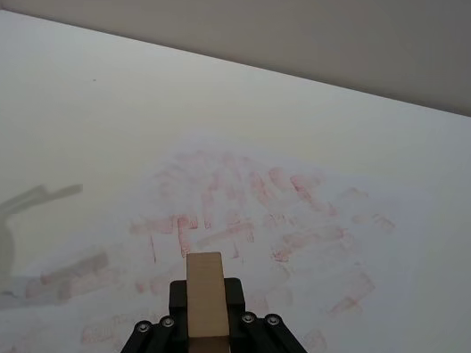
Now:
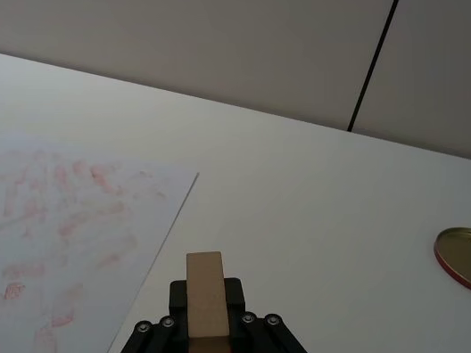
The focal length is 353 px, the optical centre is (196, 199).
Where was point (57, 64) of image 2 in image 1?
[222, 58]
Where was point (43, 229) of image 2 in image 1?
[253, 250]
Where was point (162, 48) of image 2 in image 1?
[360, 40]
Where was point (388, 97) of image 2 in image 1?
out of view
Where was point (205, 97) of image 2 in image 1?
[405, 100]
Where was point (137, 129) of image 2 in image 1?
[333, 135]
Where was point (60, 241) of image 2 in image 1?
[276, 267]
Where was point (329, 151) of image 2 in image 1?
out of view
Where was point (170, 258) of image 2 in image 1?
[426, 311]
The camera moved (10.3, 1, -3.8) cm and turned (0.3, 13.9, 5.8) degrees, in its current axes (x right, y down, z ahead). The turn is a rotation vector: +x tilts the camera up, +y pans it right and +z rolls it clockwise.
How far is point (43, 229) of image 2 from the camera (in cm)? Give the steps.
In image 1: (253, 250)
Lens distortion: small
Corrected for the turn = (253, 250) rotated by (-0.3, -13.9, -5.8) degrees = (172, 250)
Parallax in x = 172 - 43 = 129 px
Pixels from centre = 172 - 196 = -24 px
Depth = (focal length · move right - pixels from centre · move ahead) / parallax = (353 · 10.3 - (-24) · (-3.8)) / 129 = (3635.9 - 91.2) / 129 = 3544.7 / 129 = 27.5 cm
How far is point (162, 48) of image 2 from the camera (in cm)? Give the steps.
In image 1: (360, 40)
Lens distortion: small
Corrected for the turn = (360, 40) rotated by (-0.3, -13.9, -5.8) degrees = (250, 43)
Parallax in x = 250 - 162 = 88 px
Pixels from centre = 250 - 196 = 54 px
Depth = (focal length · move right - pixels from centre · move ahead) / parallax = (353 · 10.3 - 54 · (-3.8)) / 88 = (3635.9 - (-205.2)) / 88 = 3841.1 / 88 = 43.6 cm
